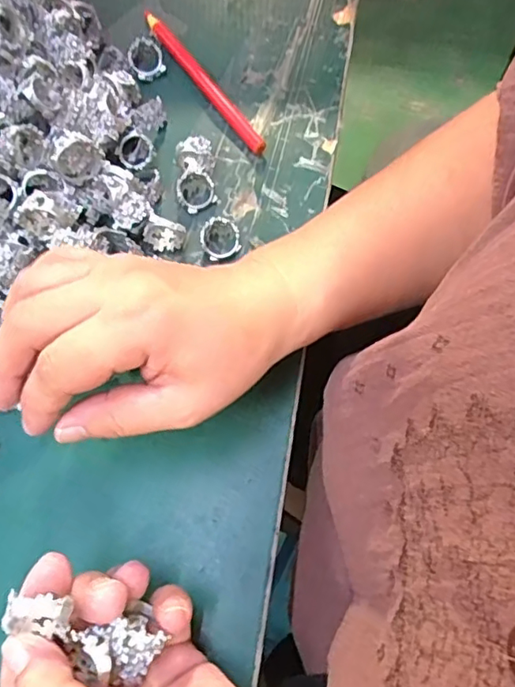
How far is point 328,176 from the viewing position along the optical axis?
35.0cm

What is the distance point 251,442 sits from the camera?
0.29m

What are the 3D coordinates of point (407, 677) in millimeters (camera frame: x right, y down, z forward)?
(48, 108, 185)

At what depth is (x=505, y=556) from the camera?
162 millimetres

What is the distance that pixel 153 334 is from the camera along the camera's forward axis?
8.31 inches

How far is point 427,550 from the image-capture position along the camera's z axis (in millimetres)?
191

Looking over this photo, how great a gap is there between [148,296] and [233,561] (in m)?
0.14

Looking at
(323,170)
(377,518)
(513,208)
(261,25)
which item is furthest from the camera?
(261,25)

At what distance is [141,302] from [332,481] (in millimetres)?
135

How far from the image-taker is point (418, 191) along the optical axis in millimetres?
290

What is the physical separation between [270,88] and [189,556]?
0.29 meters

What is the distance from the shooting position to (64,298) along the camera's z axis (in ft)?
0.73

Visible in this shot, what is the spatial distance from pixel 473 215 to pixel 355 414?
0.12m

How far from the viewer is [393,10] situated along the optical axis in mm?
1379

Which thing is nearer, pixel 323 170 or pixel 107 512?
pixel 107 512

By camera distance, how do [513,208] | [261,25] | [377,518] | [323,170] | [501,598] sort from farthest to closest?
[261,25], [323,170], [377,518], [513,208], [501,598]

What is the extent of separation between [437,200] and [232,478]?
0.570 ft

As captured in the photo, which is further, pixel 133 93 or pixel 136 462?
pixel 133 93

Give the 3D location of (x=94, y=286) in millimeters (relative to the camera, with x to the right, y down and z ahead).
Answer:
(-65, -23, 225)

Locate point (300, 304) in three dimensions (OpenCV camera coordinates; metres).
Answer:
(0.019, -0.017, 0.250)

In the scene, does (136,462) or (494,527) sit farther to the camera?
(136,462)

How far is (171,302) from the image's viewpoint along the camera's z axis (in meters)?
0.22

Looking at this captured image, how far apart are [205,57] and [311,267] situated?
20.8 centimetres
